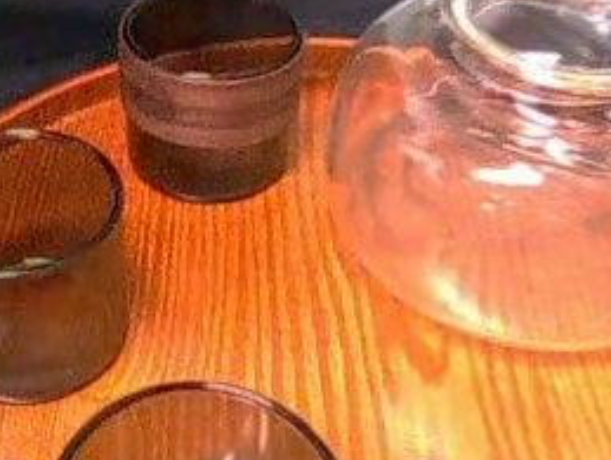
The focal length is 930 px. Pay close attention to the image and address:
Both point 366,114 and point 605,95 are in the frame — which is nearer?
point 605,95

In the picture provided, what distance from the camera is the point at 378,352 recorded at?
1.036 feet

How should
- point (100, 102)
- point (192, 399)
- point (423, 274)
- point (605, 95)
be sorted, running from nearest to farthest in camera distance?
point (192, 399)
point (605, 95)
point (423, 274)
point (100, 102)

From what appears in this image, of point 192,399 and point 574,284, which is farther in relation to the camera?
point 574,284

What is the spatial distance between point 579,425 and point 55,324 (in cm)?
16.4

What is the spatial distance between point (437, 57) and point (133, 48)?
112 mm

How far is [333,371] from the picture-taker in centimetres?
30.8

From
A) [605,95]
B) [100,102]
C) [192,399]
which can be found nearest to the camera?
[192,399]

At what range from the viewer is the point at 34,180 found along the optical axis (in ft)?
0.993

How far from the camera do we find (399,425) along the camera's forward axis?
0.968ft

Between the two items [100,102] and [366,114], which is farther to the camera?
[100,102]

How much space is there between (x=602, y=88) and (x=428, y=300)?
0.086 metres

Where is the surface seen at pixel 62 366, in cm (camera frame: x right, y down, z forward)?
(-7.4, 4.2, 27.7)

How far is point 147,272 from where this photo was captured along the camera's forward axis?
1.094 ft

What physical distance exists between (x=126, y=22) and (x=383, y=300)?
14.2 centimetres

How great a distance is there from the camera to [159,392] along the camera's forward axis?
22.0cm

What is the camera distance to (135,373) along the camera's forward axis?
0.979ft

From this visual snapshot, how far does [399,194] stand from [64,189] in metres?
0.110

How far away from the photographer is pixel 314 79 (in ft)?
1.418

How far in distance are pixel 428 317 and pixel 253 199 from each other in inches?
3.36

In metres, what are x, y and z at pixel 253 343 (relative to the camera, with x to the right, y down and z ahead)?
(-0.018, 0.038, 0.314)

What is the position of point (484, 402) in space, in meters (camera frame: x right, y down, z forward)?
(0.056, 0.055, 0.305)

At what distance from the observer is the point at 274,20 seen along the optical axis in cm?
37.1
